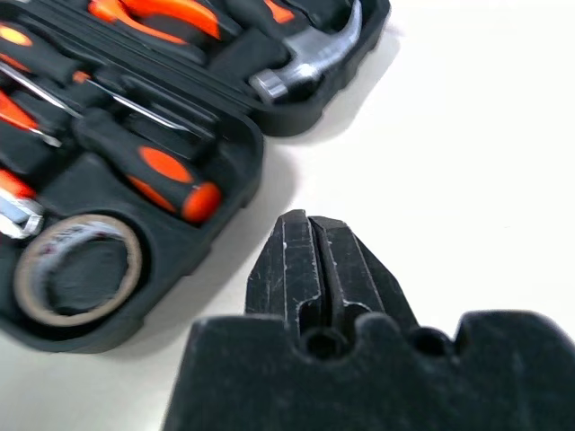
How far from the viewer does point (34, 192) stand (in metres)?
0.180

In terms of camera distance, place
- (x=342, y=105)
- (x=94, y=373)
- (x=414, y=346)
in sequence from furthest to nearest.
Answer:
(x=342, y=105), (x=94, y=373), (x=414, y=346)

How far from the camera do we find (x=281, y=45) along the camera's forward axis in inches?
8.74

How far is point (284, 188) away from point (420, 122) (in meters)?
0.096

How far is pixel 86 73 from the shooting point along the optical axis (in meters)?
0.214

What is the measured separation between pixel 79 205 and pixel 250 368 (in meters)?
0.153

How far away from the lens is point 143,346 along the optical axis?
0.512ft

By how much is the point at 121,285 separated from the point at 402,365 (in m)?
0.126

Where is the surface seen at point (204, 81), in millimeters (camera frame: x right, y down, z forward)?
(-45, -75, 201)

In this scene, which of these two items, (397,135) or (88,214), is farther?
(397,135)

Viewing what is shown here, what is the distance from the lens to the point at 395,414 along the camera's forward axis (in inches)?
1.85

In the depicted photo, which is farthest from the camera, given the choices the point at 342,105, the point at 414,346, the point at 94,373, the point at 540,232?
the point at 342,105

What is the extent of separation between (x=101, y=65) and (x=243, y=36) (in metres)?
0.088

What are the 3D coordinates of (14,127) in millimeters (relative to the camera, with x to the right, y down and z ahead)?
(-148, -47, 194)

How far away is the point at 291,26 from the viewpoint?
0.229 m

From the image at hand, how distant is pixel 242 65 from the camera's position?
8.42 inches

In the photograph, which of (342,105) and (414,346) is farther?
(342,105)

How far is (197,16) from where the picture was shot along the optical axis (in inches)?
9.31

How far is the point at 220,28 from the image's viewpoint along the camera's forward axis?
23.2 cm

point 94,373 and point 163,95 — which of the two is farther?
point 163,95

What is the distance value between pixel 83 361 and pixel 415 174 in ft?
0.617

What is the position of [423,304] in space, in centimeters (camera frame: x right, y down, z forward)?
(6.4, 4.2, 16.5)

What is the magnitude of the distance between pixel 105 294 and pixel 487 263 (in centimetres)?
17.8
